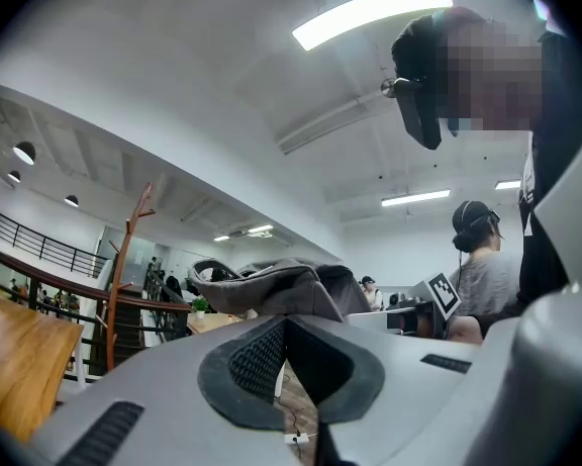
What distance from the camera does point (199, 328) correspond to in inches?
42.12

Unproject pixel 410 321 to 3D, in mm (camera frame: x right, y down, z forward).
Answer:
(163, 120, 157)

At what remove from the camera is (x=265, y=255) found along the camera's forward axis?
4.36 meters

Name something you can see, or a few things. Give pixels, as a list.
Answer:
- cap [268,283]
- brown wooden coat rack [117,283]

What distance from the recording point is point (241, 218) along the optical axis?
4064 mm

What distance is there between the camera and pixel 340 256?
3.86 m

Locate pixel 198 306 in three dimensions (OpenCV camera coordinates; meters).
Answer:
(-0.940, 0.746, 1.312)

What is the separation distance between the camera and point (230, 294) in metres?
0.11

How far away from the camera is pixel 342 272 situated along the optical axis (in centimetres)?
17.4

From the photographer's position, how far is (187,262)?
404.3cm

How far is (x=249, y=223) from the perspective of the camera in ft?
13.41
